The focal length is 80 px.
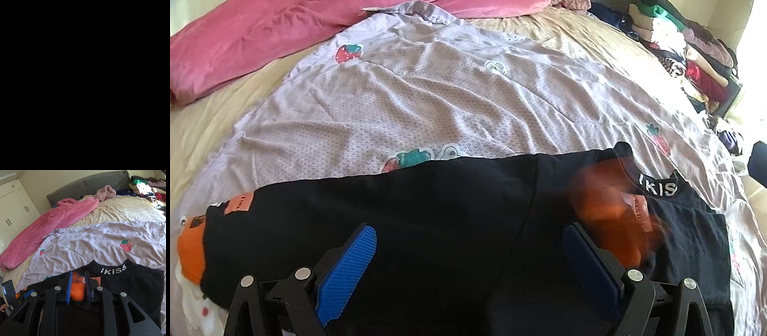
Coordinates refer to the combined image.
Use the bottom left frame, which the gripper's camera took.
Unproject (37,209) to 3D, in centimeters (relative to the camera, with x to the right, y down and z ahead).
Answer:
(-161.1, -157.3, 215.5)

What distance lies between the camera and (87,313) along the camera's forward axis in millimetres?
171

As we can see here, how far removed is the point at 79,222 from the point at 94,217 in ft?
0.511

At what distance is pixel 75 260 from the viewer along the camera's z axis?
0.358 metres

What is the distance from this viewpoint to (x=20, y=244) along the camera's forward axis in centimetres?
74.0

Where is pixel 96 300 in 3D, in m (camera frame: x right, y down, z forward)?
(0.013, 0.045, 0.064)

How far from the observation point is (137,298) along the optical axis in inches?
6.10

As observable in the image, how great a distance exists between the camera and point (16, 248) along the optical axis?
0.696 m

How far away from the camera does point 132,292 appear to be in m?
0.173

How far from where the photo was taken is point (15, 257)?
645 mm

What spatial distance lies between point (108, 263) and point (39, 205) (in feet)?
9.426

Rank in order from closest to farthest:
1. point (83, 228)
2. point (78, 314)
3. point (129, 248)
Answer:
1. point (78, 314)
2. point (129, 248)
3. point (83, 228)

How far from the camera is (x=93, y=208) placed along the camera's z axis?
822 millimetres

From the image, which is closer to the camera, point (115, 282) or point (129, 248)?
point (115, 282)

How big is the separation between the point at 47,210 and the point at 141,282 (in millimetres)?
2809

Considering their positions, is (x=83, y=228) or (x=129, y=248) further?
(x=83, y=228)

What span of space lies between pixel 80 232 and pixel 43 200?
2.381 meters
